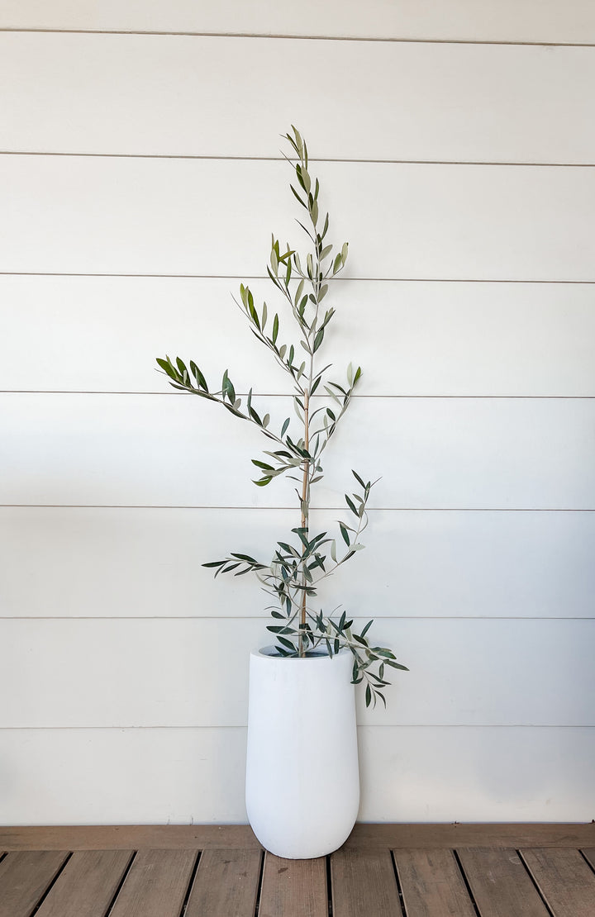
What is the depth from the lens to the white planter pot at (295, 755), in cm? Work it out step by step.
Edge pixels: (303, 657), (302, 860)
True size across the view ≈ 35.1 cm
Size in pixels = sqrt((303 - 302)^2 + (860 - 657)^2) = 203 px
Focal length ≈ 700 px
Distance from the camera = focal length * true size / size in pixels = 700 * 35.1 / 203 = 121.0 cm
